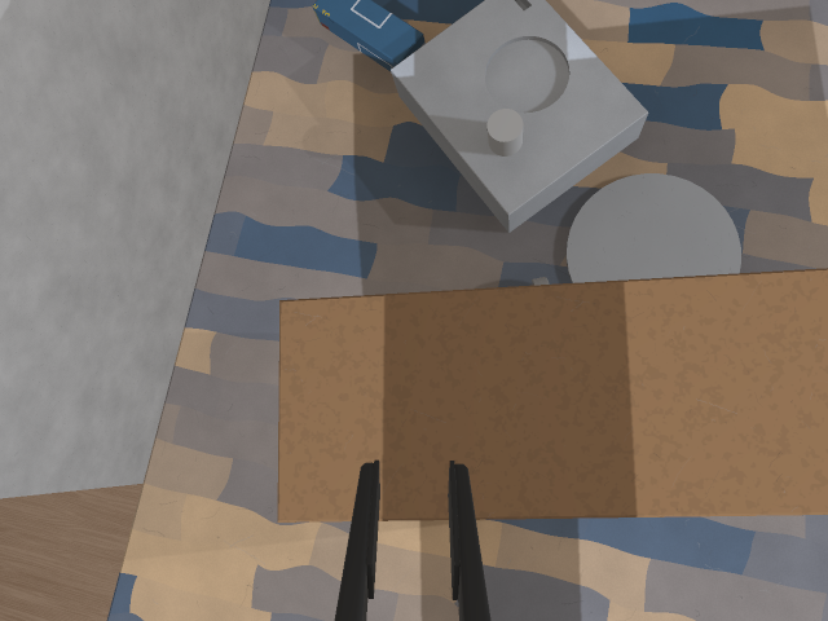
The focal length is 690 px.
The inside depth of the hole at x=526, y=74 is 4 mm.
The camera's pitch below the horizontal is 76°.
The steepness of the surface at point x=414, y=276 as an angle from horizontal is 0°.
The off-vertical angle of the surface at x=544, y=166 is 90°.
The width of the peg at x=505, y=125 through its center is 19 mm.
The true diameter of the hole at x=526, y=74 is 48 mm.
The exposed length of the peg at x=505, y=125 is 19 mm.
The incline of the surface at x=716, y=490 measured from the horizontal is 0°.
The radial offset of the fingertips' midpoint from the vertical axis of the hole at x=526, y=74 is 216 mm.
